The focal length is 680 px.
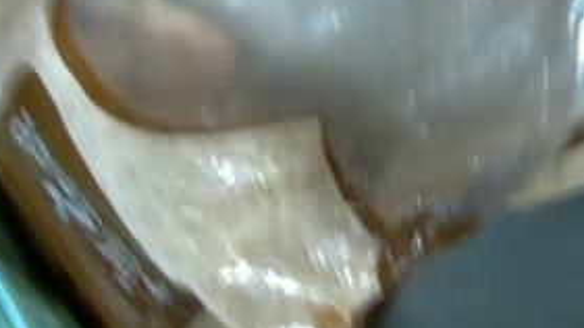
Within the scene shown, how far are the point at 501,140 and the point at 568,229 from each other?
36mm

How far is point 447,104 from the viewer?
0.417 ft

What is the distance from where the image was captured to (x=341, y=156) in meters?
0.132

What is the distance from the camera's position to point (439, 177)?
127mm

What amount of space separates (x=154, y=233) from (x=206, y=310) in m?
0.020

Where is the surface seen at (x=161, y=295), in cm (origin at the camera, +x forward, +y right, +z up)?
(16.1, -2.8, -2.9)

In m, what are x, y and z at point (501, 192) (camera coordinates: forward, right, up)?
(0.128, 0.041, -0.006)

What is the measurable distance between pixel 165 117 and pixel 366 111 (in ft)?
0.142

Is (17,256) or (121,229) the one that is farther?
(17,256)

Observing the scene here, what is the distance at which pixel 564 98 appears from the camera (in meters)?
0.120

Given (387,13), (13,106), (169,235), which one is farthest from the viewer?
(13,106)

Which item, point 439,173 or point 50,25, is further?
point 50,25

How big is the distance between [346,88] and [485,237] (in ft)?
0.175

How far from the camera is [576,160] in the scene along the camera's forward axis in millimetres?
126

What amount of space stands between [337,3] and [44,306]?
109mm

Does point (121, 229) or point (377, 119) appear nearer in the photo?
point (377, 119)

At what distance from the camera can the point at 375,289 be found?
132 millimetres

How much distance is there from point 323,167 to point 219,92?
29mm

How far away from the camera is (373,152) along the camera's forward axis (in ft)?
0.429

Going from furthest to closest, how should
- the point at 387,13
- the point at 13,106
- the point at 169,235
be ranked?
the point at 13,106 > the point at 169,235 > the point at 387,13

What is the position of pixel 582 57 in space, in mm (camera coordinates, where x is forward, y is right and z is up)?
(117, 53, 20)

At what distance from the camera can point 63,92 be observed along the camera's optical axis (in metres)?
0.160

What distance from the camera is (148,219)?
0.151m
